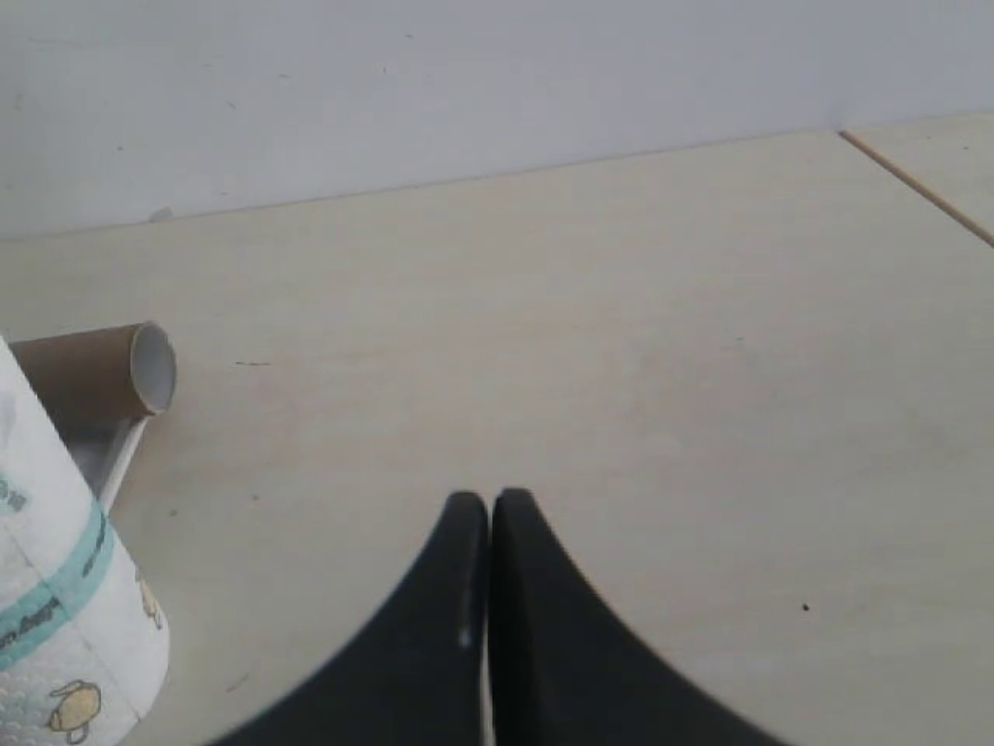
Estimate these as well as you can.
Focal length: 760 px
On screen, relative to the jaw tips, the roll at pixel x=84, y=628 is lower.
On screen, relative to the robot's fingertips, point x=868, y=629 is lower.
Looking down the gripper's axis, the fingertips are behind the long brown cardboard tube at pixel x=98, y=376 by 24 centimeters.
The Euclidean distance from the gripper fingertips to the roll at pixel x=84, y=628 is 21 centimeters.
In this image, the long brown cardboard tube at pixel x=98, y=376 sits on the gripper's left.
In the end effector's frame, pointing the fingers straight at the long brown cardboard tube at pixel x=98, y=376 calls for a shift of 19 centimeters to the left and 7 centimeters down.
